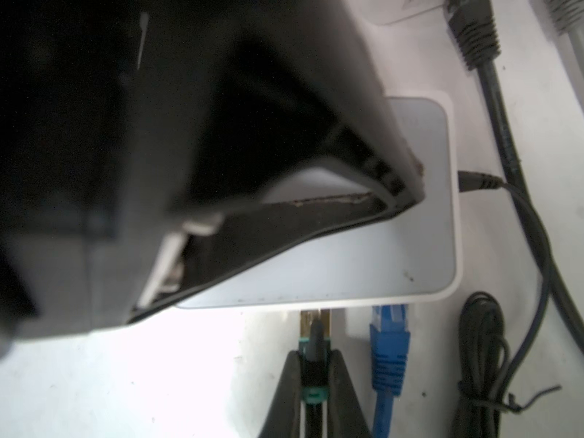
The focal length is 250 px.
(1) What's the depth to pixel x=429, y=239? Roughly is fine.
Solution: About 3 in.
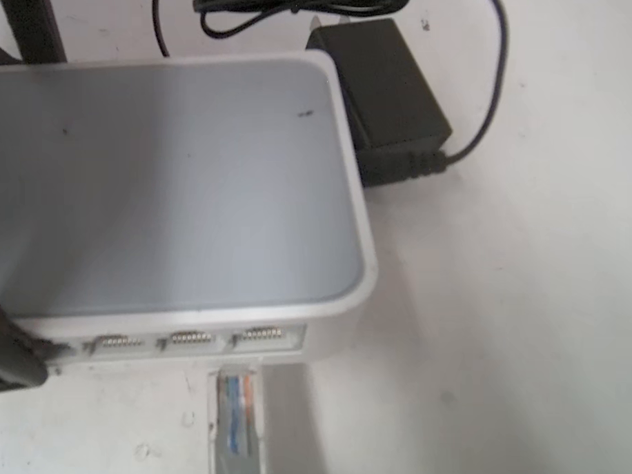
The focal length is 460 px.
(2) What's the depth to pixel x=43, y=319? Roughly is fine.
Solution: About 3 in.
